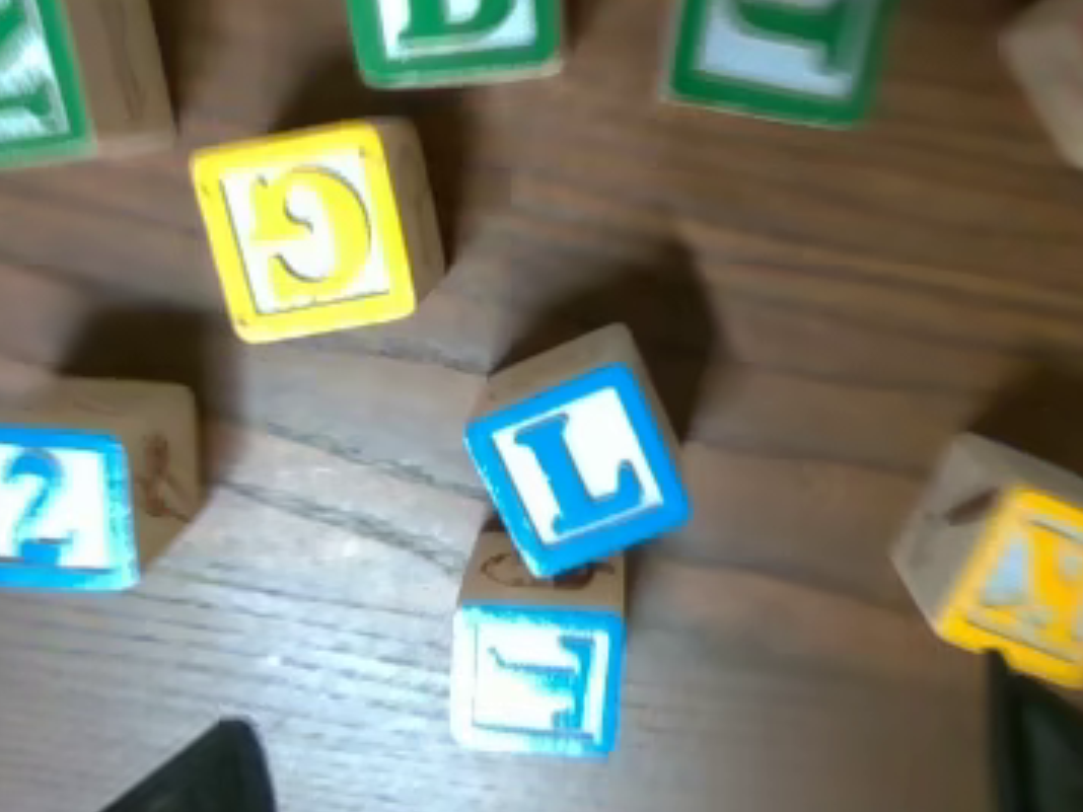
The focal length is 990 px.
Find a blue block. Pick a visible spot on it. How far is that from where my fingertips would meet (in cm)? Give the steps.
Where the fingertips would meet: at (596, 780), depth ≈ 9.5 cm
Blue block: at (536, 655), depth ≈ 17.5 cm
Ahead = object depth − fingertip depth = 17.5 − 9.5 = 8.0 cm
Right of the fingertips ≈ -1.1 cm
Down from the fingertips ≈ 0.7 cm
Total distance = √(ahead² + right² + down²) = √(8.0² + (-1.1)² + 0.7²) = 8.1 cm
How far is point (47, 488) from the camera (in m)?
0.166
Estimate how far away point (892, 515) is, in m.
0.198
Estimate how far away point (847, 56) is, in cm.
14.3
